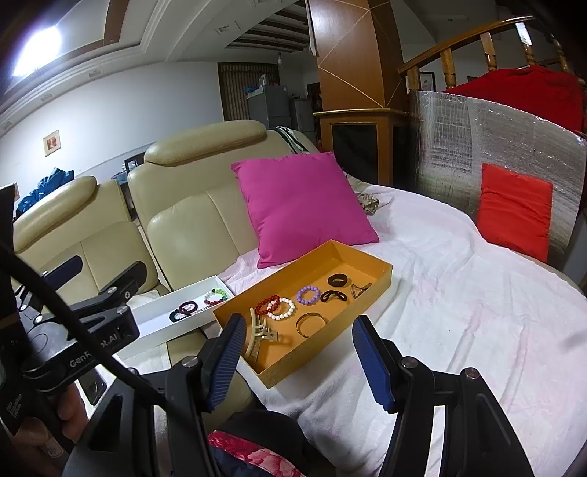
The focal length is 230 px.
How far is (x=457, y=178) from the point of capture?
2.911 ft

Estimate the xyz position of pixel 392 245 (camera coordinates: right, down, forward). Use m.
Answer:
(0.305, -0.043, 0.676)

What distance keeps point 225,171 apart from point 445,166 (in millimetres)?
1046

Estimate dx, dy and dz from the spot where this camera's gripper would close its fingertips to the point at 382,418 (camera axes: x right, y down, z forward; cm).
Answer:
(13.3, 21.5, 14.4)

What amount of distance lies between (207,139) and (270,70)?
192.22 inches

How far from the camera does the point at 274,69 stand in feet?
12.443

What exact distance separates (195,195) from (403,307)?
27.37 inches

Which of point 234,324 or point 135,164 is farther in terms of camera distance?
point 135,164

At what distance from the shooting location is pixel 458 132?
75.3 centimetres

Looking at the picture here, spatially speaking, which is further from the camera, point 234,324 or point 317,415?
point 317,415

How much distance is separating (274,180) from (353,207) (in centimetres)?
26.2

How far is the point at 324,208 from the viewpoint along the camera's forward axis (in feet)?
2.146

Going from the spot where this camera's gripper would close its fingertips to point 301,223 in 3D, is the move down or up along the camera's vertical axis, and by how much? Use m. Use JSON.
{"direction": "up", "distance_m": 0.136}

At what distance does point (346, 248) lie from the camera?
22.63 inches

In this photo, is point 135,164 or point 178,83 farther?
point 178,83

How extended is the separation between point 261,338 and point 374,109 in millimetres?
1007

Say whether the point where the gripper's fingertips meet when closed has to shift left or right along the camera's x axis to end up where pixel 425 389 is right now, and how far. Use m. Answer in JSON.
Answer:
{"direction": "right", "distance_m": 0.048}

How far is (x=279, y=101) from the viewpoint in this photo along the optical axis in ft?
11.913

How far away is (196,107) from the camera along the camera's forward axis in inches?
124.36

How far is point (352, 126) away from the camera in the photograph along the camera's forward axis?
969 mm

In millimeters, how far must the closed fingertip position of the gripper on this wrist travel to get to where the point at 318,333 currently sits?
262

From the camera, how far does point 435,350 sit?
1.130ft

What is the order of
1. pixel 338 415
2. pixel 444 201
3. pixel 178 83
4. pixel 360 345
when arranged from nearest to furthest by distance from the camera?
pixel 360 345
pixel 338 415
pixel 444 201
pixel 178 83

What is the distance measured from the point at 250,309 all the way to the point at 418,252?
514mm

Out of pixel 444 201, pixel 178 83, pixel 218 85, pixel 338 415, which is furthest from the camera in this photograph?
pixel 218 85

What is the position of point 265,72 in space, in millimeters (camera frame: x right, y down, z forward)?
(-703, -4101, 3692)

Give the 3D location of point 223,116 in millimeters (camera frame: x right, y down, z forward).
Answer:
(-1440, -2792, 3609)
